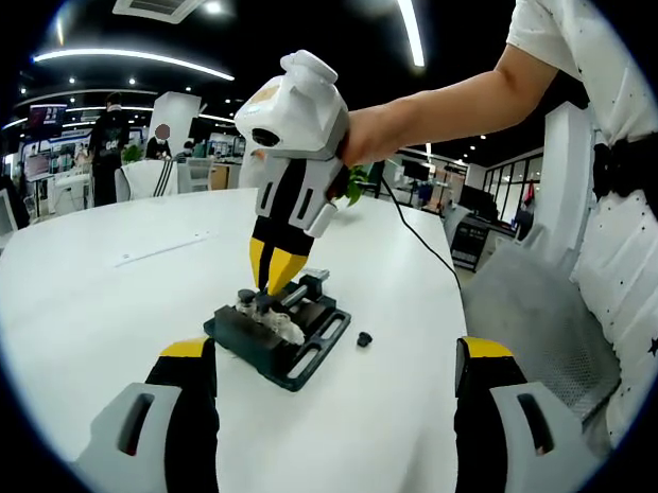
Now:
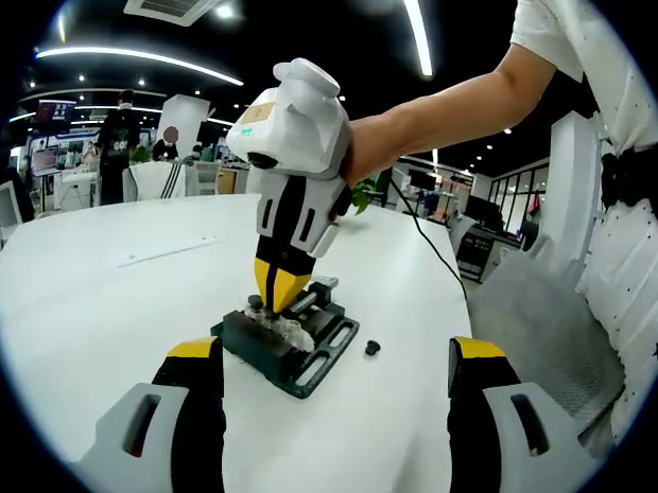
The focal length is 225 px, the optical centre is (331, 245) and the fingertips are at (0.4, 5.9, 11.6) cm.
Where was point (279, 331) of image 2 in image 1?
[269, 324]
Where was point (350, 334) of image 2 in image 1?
[342, 326]
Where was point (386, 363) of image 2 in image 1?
[379, 355]
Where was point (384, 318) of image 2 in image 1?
[377, 309]
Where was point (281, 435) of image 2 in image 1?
[275, 430]
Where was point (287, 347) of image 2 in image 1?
[277, 340]
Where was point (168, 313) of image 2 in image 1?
[162, 312]
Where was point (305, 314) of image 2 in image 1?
[296, 307]
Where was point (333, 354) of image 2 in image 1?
[325, 347]
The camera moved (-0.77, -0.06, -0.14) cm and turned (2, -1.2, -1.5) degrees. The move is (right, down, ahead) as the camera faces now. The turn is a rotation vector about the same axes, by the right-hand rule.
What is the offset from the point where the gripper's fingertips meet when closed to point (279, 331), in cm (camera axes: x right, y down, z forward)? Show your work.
In image 1: (269, 324)
Lens distortion: small
Corrected for the turn = (269, 324) rotated by (-2, 1.2, 1.5) degrees = (271, 331)
Disparity in x = 271 − 279 = -8 px, too small to triangulate
Estimated depth ≈ 20.6 cm
Right of the camera ≈ -5.1 cm
Down from the camera ≈ 8.5 cm
From the fingertips = (right, down, depth) − fingertips = (-5.1, 8.5, 20.6) − (0.4, 5.9, 11.6) = (-5.5, 2.6, 9.0) cm
If I closed now, would that point be between the fingertips? no
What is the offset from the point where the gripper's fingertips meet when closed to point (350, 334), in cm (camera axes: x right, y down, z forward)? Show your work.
In image 1: (342, 326)
Lens distortion: small
Corrected for the turn = (342, 326) rotated by (-2, 1.2, 1.5) degrees = (345, 335)
Disparity in x = 345 − 350 = -5 px, too small to triangulate
Estimated depth ≈ 28.2 cm
Right of the camera ≈ 2.6 cm
Down from the camera ≈ 11.8 cm
From the fingertips = (right, down, depth) − fingertips = (2.6, 11.8, 28.2) − (0.4, 5.9, 11.6) = (2.2, 5.9, 16.6) cm
If I closed now, would that point be between the fingertips? no
